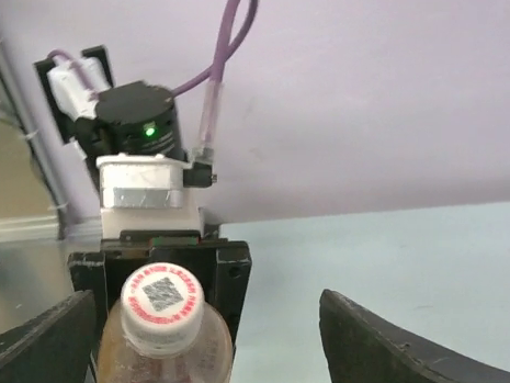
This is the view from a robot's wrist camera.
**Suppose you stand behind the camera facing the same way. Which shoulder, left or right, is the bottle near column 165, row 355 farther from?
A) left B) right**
B

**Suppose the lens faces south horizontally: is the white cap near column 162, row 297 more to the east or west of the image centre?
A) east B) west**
A

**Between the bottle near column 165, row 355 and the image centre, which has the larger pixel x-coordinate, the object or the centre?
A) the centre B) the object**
A

